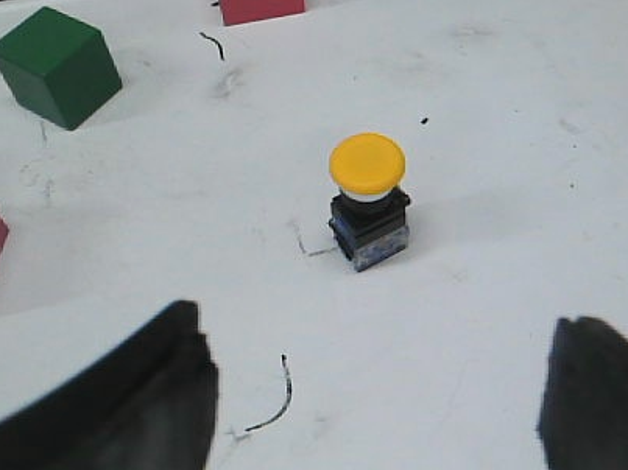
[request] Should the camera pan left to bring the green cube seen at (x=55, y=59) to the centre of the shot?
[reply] Yes.
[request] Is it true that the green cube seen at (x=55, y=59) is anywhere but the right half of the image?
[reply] Yes.
